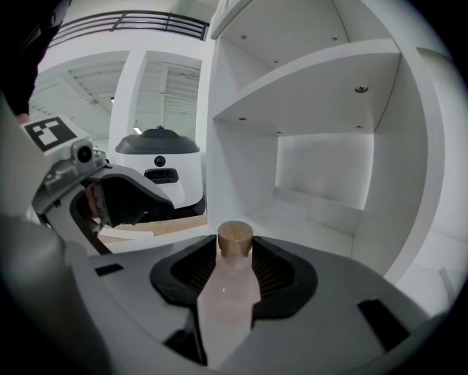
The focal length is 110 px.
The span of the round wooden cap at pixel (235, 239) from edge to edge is one inch.
